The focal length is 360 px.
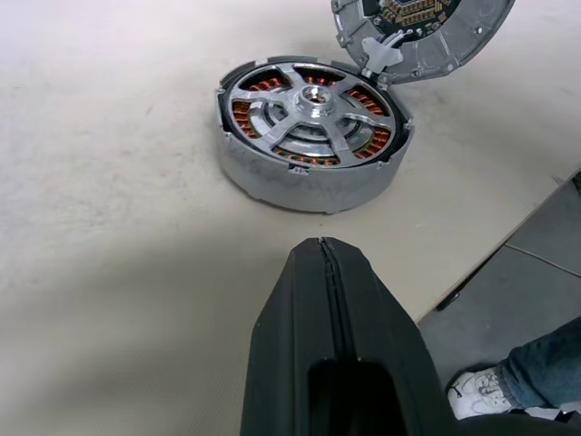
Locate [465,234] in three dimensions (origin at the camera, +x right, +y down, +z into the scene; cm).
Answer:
(8.1, 0.7, 16.4)

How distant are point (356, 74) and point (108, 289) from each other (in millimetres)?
157

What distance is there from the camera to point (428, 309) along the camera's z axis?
0.14 m

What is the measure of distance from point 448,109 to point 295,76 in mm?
109

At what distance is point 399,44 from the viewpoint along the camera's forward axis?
0.588ft

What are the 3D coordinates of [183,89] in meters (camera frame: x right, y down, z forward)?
(-0.063, -0.078, 0.213)

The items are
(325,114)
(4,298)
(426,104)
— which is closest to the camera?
(4,298)

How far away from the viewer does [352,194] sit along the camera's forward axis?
0.16m

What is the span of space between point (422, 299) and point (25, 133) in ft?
0.67

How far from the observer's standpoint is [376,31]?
0.18 metres

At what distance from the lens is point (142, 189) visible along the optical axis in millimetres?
162

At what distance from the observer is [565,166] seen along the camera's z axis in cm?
20.5

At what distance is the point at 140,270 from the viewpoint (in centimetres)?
13.5

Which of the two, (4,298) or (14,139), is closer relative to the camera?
(4,298)

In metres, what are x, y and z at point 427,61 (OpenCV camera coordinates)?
(0.067, -0.077, 0.173)

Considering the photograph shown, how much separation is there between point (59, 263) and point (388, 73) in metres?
0.18

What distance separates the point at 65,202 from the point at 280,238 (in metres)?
0.09

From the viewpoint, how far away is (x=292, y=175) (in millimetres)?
147

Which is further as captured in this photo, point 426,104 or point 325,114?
point 426,104

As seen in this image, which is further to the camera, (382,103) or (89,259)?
(382,103)

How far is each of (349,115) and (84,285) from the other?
0.437 ft

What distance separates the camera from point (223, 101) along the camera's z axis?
0.552 ft

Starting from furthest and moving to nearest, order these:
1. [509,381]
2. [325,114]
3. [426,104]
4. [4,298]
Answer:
[509,381], [426,104], [325,114], [4,298]
